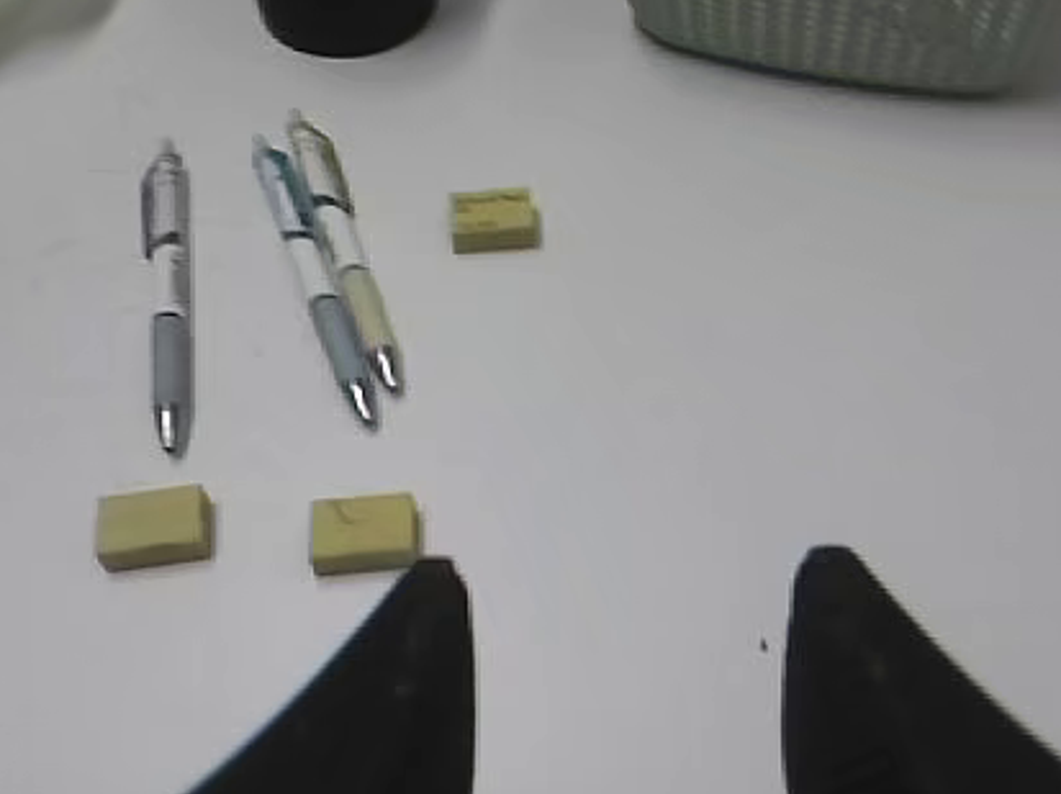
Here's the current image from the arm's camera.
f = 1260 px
In the comparison between the pens at (319, 278) and the eraser at (363, 535), the closer to the camera is the eraser.
The breadth of the eraser at (363, 535) is about two centimetres.
In the real world, the longest dimension of the eraser at (363, 535) is about three centimetres.
